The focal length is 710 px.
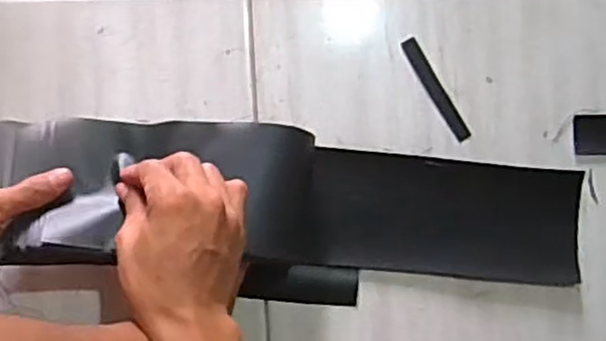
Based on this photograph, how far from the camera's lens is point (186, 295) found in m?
0.424

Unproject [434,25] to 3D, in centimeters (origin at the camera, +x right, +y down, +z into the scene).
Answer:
(11.5, -12.7, 61.8)

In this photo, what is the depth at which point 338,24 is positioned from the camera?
23.98 inches

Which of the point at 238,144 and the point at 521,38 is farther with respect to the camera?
the point at 521,38

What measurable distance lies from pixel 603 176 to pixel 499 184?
9.2 cm

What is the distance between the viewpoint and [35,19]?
578mm

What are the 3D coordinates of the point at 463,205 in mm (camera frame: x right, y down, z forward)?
(139, 31, 614)

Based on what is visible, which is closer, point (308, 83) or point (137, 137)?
point (137, 137)

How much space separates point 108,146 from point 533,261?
369 mm

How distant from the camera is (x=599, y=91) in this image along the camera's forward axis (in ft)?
2.079

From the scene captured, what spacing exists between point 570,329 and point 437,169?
7.05 inches

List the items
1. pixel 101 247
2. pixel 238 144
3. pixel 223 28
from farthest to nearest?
pixel 223 28 > pixel 238 144 > pixel 101 247

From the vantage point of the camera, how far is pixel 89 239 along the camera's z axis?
485 mm

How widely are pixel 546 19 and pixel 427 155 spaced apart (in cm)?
16.7

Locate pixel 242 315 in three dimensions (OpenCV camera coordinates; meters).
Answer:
(-0.050, 0.121, 0.586)

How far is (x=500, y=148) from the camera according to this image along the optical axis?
0.619 meters

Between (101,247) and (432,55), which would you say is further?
(432,55)

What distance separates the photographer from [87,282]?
0.575m

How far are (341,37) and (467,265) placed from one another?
225 mm

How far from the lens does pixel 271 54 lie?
60.3 cm

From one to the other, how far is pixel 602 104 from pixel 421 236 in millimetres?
203

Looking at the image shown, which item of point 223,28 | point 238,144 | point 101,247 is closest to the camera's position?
point 101,247

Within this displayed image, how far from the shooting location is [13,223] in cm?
48.7
